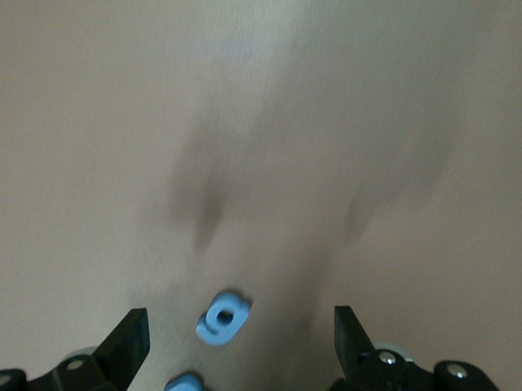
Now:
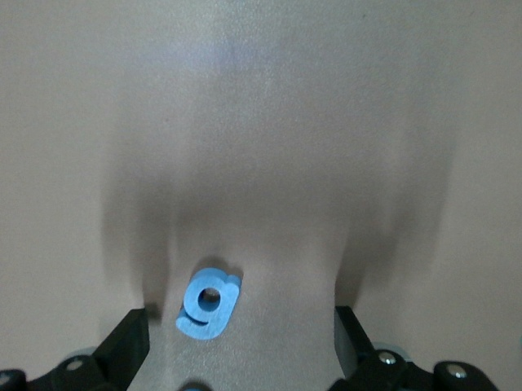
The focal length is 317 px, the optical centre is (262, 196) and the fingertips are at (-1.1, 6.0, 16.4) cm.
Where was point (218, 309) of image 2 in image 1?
[230, 324]
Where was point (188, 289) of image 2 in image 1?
[211, 308]
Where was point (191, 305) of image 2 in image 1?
[210, 319]
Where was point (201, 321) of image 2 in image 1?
[215, 331]
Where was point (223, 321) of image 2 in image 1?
[231, 333]
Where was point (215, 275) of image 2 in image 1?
[233, 300]
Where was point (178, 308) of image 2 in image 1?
[196, 317]
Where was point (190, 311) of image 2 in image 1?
[209, 323]
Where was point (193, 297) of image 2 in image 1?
[214, 314]
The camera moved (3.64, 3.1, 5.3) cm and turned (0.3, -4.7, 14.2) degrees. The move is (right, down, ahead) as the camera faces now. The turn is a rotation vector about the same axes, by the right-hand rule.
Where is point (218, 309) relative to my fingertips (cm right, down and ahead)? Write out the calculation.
Same point in image 1: (230, 324)
Lens distortion: small
Without the rotation = (230, 324) rotated by (-0.3, 4.7, -14.2) degrees = (288, 327)
Shift in x = 288 − 218 = 70 px
Pixels from centre = 288 − 262 = 26 px
Depth = (focal length × move right − pixels from centre × move ahead) / shift = (317 × 3.64 − 26 × 5.3) / 70 = (1153.88 − 137.8) / 70 = 1016.08 / 70 = 14.5 cm
Right of the camera = (x − centre x) × depth / focal length = (218 − 262) × 14.5 / 317 = -2.0 cm
Down from the camera = (y − centre y) × depth / focal length = (309 − 196) × 14.5 / 317 = 5.2 cm
Offset = (right, down, depth) − fingertips = (-2.0, 5.2, 14.5) − (-1.1, 6.0, 16.4) = (-0.9, -0.8, -1.9) cm
Between the fingers? maybe
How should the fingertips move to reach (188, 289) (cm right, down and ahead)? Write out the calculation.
Same point in image 1: (211, 308)
Lens distortion: small
Without the rotation = (211, 308) rotated by (-0.3, 4.7, -14.2) degrees = (266, 315)
Shift in x = 266 − 188 = 78 px
Pixels from centre = 266 − 262 = 4 px
Depth = (focal length × move right − pixels from centre × move ahead) / shift = (317 × 3.64 − 4 × 5.3) / 78 = (1153.88 − 21.2) / 78 = 1132.68 / 78 = 14.5 cm
Right of the camera = (x − centre x) × depth / focal length = (188 − 262) × 14.5 / 317 = -3.4 cm
Down from the camera = (y − centre y) × depth / focal length = (289 − 196) × 14.5 / 317 = 4.3 cm
Offset = (right, down, depth) − fingertips = (-3.4, 4.3, 14.5) − (-1.1, 6.0, 16.4) = (-2.3, -1.7, -1.9) cm
Between the fingers? no
